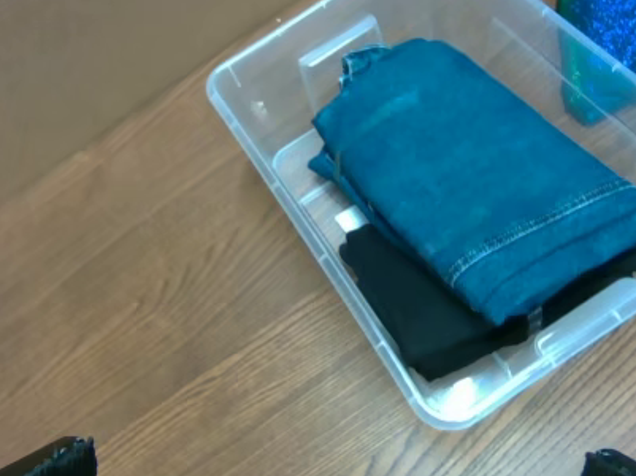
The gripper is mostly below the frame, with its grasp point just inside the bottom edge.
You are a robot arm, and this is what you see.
Input: How far in front of the end effector tip, along its axis, is the jeans at (471,181) (inches)?
Output: 13.8 in
Input: if the hand moves 20 in straight ahead, does it still fall short of the black garment at (443,333)
Reply YES or NO.
Output: NO
Input: Is the jeans at (471,181) to the gripper's left or to its right?
Output: right
